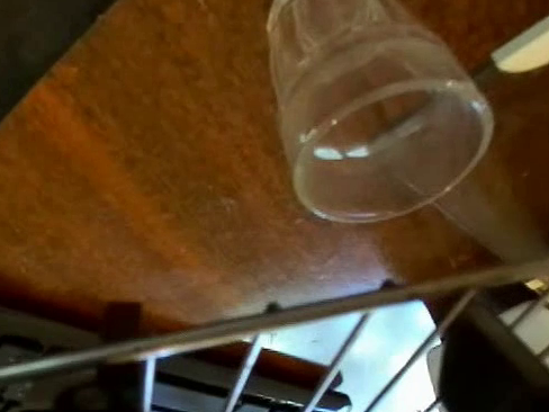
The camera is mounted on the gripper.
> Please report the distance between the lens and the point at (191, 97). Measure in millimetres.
278 mm.
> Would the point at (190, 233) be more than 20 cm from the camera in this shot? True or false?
True.
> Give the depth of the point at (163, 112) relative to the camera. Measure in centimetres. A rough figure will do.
28 cm.
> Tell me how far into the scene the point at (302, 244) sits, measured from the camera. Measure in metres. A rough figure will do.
0.36 m.
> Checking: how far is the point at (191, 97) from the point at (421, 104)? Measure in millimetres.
84 mm.
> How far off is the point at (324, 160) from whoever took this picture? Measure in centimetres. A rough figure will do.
23 cm.
